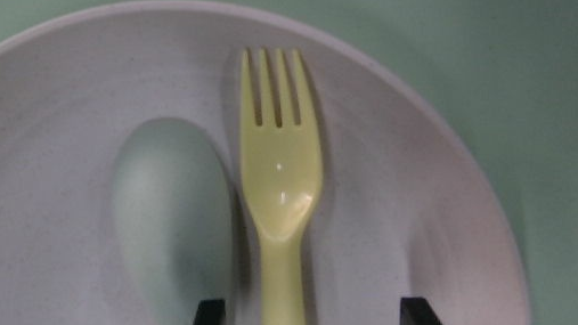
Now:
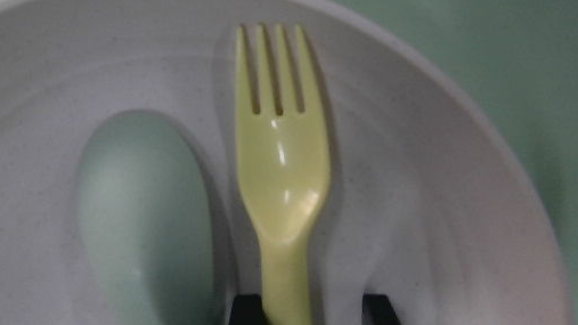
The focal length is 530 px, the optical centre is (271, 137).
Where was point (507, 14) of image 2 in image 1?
[476, 41]
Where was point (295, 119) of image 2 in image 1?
[293, 130]
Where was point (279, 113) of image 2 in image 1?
[279, 125]
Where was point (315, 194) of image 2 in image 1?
[308, 197]
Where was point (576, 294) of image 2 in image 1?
[537, 288]
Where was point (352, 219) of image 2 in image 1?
[340, 219]
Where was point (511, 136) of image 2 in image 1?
[479, 147]
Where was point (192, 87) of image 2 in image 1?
[200, 101]
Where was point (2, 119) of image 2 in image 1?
[33, 127]
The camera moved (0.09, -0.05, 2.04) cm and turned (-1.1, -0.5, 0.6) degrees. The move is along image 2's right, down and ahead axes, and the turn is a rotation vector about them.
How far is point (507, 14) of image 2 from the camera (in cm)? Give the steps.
Same point in image 1: (476, 41)
Lens distortion: small
Without the rotation = (476, 41) rotated by (1.1, 0.5, -0.6) degrees = (481, 28)
Shift in x = 481 - 507 = -26 px
Pixels from centre = 481 - 271 = 210 px
Depth = (focal length * move right - pixels from centre * move ahead) / shift = (530 * 0.09 - 210 * 2.04) / (-26) = (47.7 - 428.4) / (-26) = -380.7 / (-26) = 14.6 cm
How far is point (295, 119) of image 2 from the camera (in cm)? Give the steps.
Same point in image 1: (293, 130)
Lens distortion: small
Without the rotation = (293, 130) rotated by (1.1, 0.5, -0.6) degrees = (298, 120)
Shift in x = 298 - 295 = 3 px, too small to triangulate
Depth ~ 13.8 cm
